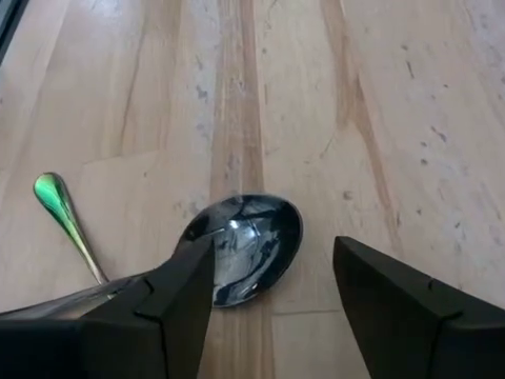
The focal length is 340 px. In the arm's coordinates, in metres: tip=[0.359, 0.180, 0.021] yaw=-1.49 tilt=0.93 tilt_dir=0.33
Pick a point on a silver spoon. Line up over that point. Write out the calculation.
Silver spoon: pixel (244, 247)
Spot straight below the gripper: (278, 258)
Offset right in the picture ≈ -0.012 m
Offset up in the picture ≈ 0.004 m
Picture right, in the arm's axes = (cos(yaw), sin(yaw)) = (cos(-1.49), sin(-1.49)) = (0.081, -0.997)
Picture up, in the arm's axes = (-sin(yaw), cos(yaw)) = (0.997, 0.081)
Move = offset right × picture right + offset up × picture up = -0.012 × (0.081, -0.997) + 0.004 × (0.997, 0.081) = (0.003, 0.012) m
Goal = tip + move = (0.359, 0.180) + (0.003, 0.012) = (0.362, 0.192) m
Length of the move = √(0.003² + 0.012²) = 0.012 m
Already lined up (within 0.02 m)? 0.012 < 0.02, so yes
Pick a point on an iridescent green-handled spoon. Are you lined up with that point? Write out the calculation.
Iridescent green-handled spoon: pixel (63, 215)
Spot straight below the gripper: (278, 258)
Offset right in the picture ≈ -0.100 m
Offset up in the picture ≈ 0.030 m
Picture right, in the arm's axes = (cos(yaw), sin(yaw)) = (cos(-1.49), sin(-1.49)) = (0.081, -0.997)
Picture up, in the arm's axes = (-sin(yaw), cos(yaw)) = (0.997, 0.081)
Move = offset right × picture right + offset up × picture up = -0.100 × (0.081, -0.997) + 0.030 × (0.997, 0.081) = (0.022, 0.102) m
Goal = tip + move = (0.359, 0.180) + (0.022, 0.102) = (0.381, 0.282) m
Length of the move = √(0.022² + 0.102²) = 0.104 m
Lined up (within 0.02 m)? 0.104 ≥ 0.02, so no
